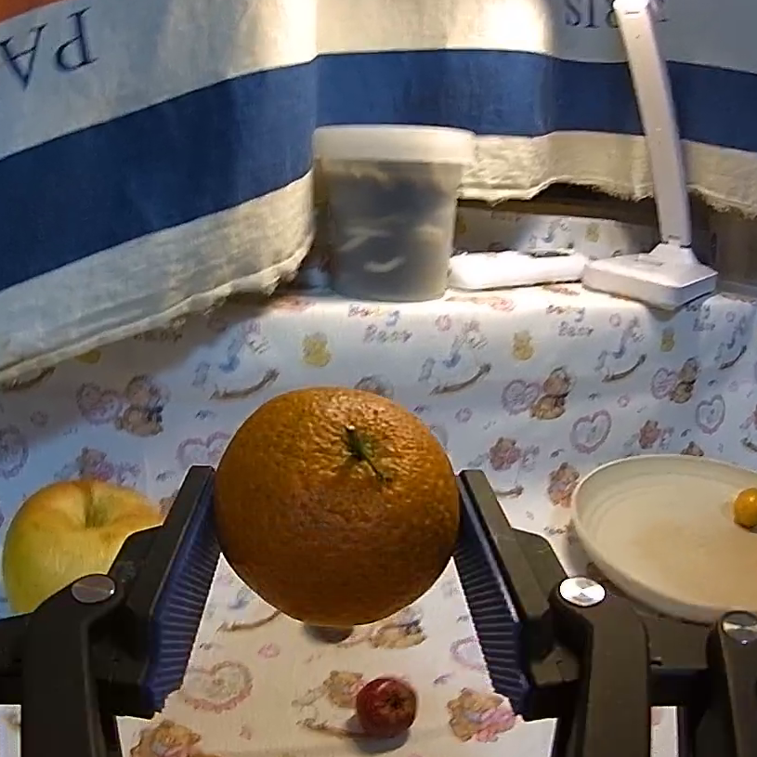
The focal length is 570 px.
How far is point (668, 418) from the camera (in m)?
0.389
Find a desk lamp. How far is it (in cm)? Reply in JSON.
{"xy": [650, 104], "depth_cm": 35.1}
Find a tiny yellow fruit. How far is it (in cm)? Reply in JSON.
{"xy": [750, 508], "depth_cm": 30.2}
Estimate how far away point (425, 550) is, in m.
0.093
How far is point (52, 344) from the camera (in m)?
0.256
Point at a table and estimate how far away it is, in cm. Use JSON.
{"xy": [520, 383], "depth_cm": 35.4}
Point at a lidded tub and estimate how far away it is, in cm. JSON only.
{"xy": [392, 211], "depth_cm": 33.2}
